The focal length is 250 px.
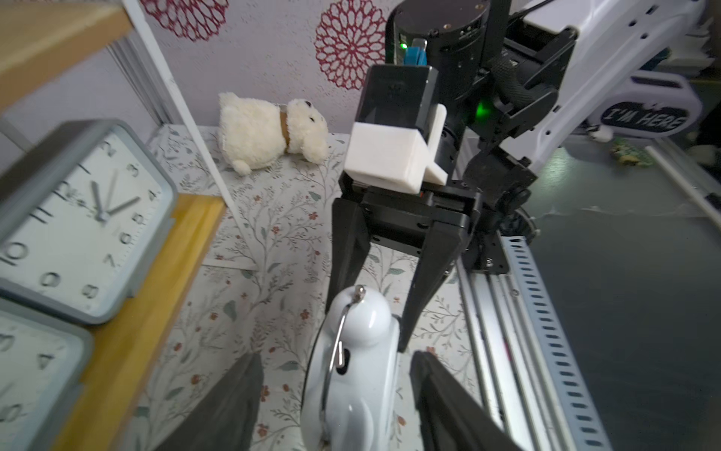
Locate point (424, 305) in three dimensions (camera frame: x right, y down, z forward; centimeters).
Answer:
(5.0, 4.7, 15.4)

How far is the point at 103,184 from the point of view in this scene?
0.213 m

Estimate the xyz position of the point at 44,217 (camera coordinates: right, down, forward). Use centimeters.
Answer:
(-20.7, -0.4, 17.4)

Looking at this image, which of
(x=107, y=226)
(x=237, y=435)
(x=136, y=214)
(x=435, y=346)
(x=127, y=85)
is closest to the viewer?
(x=237, y=435)

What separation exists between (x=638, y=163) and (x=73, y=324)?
97.9 centimetres

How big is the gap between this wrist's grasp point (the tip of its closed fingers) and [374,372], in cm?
3.1

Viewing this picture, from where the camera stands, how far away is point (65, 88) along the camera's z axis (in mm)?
459

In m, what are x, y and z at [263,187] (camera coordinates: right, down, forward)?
(-0.167, -0.069, 0.526)

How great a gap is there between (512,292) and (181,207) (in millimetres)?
485

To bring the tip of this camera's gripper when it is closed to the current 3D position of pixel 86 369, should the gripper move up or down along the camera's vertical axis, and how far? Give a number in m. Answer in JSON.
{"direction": "down", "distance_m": 0.055}

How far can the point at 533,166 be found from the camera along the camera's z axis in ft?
1.156

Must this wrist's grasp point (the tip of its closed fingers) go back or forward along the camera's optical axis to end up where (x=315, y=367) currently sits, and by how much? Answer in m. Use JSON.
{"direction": "forward", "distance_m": 0.022}

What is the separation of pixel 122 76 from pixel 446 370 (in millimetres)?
792

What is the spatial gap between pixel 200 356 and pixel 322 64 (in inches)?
23.40

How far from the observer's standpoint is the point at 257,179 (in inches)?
21.31

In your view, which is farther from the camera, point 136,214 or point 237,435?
point 136,214

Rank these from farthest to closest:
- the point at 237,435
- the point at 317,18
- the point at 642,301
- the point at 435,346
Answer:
the point at 317,18 > the point at 642,301 > the point at 435,346 > the point at 237,435

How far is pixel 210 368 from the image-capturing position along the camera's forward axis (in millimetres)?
336

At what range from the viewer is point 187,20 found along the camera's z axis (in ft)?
1.838

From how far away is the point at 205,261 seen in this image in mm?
427

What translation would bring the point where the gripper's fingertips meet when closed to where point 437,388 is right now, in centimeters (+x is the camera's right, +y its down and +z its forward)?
(2.8, -0.5, -2.2)

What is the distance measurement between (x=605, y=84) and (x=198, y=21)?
72.6 cm

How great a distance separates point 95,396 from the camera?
182 mm

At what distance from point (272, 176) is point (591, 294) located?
0.602m

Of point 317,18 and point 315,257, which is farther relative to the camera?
point 317,18

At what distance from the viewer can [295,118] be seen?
519mm
